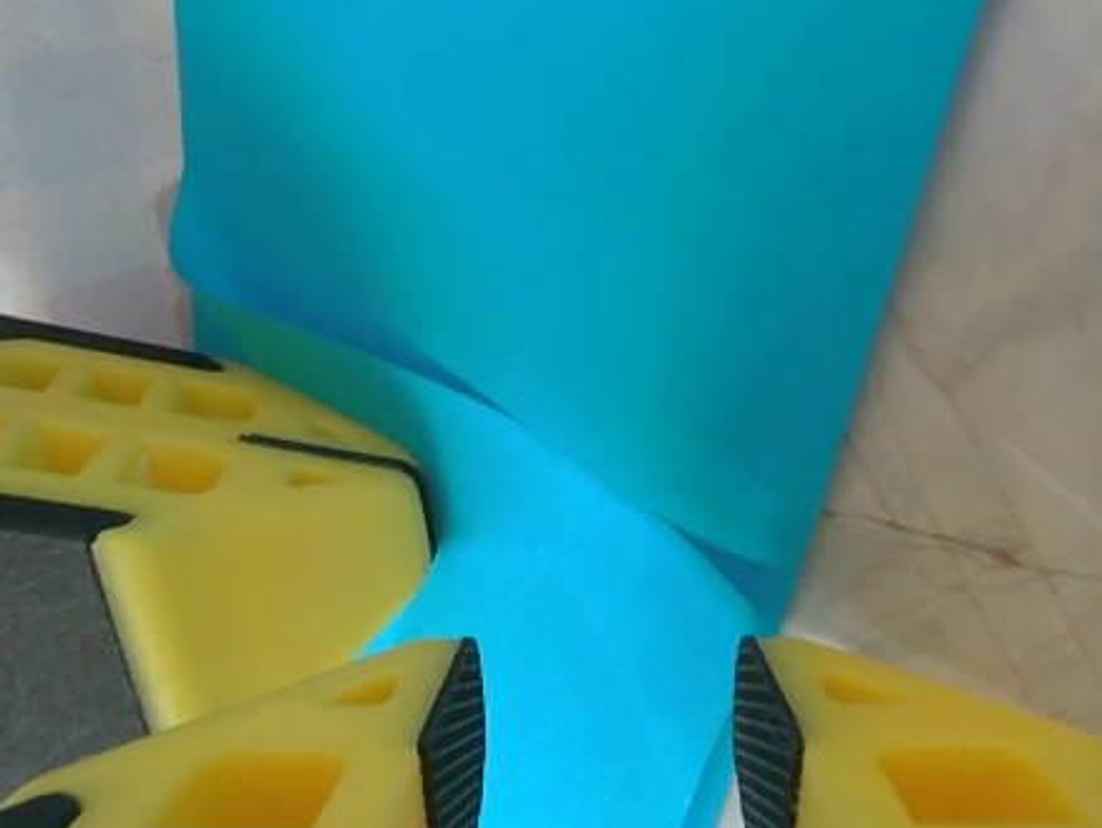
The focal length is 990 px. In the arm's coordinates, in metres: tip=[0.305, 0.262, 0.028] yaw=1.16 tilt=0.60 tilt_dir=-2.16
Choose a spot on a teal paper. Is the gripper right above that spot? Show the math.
Teal paper: pixel (579, 11)
Spot straight below the gripper: (696, 595)
Offset right in the picture ≈ -0.013 m
Offset up in the picture ≈ 0.060 m
Picture right, in the arm's axes = (cos(yaw), sin(yaw)) = (cos(1.16), sin(1.16)) = (0.399, 0.917)
Picture up, in the arm's axes = (-sin(yaw), cos(yaw)) = (-0.917, 0.399)
Move = offset right · picture right + offset up · picture up = -0.013 · (0.399, 0.917) + 0.060 · (-0.917, 0.399) = (-0.060, 0.012) m
Target = tip + move = (0.305, 0.262) + (-0.060, 0.012) = (0.245, 0.274) m
Length of the move = √((-0.060)² + 0.012²) = 0.061 m
Lined up (within 0.02 m)? 0.061 ≥ 0.02, so no
